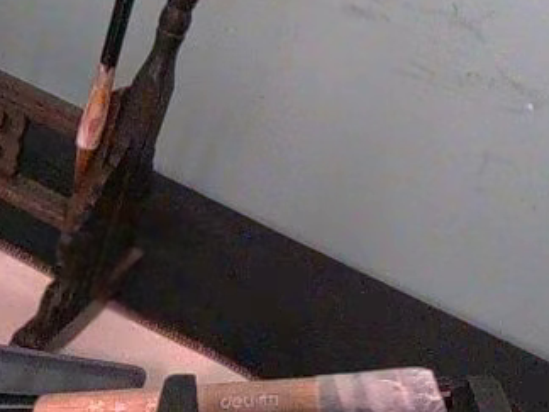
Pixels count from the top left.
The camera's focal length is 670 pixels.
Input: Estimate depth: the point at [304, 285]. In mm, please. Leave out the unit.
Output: 435
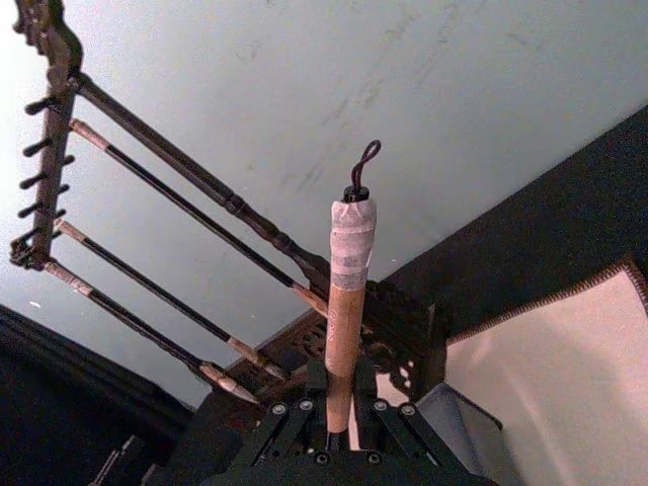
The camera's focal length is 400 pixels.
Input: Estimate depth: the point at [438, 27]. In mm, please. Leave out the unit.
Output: 317
